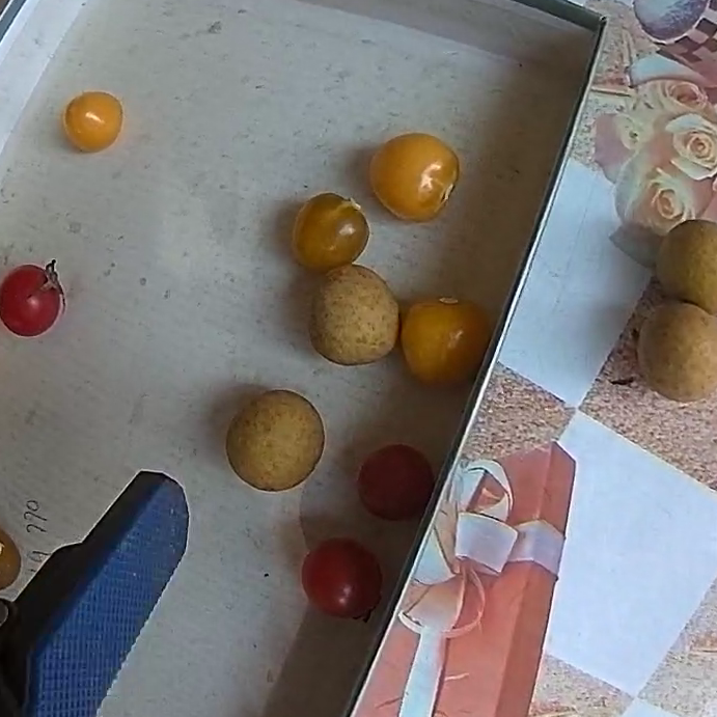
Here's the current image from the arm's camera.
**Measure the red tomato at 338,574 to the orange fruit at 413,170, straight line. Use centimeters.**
10.9

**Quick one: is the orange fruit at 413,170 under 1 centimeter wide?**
no

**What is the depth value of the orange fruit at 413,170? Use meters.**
0.170

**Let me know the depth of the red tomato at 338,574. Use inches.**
6.0

